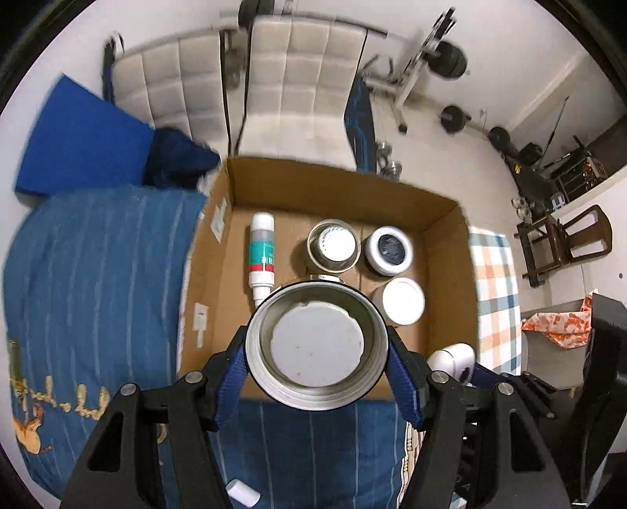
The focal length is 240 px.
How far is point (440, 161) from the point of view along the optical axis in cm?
154.9

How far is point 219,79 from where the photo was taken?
1.701ft

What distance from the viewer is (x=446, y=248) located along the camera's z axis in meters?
0.336

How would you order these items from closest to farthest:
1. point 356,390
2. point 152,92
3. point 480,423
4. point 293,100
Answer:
point 480,423, point 356,390, point 152,92, point 293,100

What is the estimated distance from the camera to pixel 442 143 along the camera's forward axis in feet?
5.380

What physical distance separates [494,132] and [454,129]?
0.838m

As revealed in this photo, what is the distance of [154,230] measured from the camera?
0.309m

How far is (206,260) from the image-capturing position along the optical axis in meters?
0.248

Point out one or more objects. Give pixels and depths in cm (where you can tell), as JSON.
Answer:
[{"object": "blue blanket", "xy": [98, 274]}, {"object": "round gold-sided tin", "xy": [316, 345], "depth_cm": 10.4}, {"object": "open cardboard box", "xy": [345, 183], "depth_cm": 29.7}]

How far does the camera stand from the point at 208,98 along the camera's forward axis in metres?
0.570

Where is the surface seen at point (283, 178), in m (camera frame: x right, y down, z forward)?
(-0.040, -0.111, 0.293)

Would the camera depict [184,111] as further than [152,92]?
Yes

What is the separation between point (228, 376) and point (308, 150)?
0.847m

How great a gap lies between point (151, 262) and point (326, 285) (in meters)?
0.311

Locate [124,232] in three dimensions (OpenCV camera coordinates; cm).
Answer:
(-30.2, -5.2, 29.2)

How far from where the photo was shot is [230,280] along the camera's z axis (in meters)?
0.318

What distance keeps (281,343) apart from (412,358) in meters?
0.057
